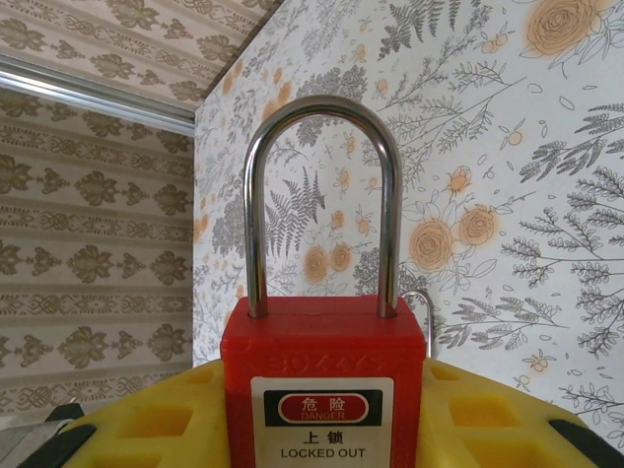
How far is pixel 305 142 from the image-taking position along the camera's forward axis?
1.503ft

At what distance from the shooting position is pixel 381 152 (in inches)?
2.75

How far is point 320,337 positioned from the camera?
0.072m

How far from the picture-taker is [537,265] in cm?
23.9

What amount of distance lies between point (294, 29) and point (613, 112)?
1.330ft

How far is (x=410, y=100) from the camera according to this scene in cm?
33.6

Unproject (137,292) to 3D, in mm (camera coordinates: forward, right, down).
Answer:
(711, -322, 108)

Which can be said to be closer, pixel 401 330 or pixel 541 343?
pixel 401 330

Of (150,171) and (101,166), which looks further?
(150,171)

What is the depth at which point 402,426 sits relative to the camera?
0.252 feet

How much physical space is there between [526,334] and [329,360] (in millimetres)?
218

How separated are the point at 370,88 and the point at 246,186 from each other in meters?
0.341

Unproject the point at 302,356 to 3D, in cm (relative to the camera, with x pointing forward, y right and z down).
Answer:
(7.3, -0.2, 2.3)

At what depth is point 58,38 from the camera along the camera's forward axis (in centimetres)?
62.1

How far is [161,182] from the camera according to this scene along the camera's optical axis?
788mm

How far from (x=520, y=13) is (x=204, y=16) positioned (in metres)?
0.491

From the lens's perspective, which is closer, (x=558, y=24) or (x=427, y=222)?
(x=558, y=24)
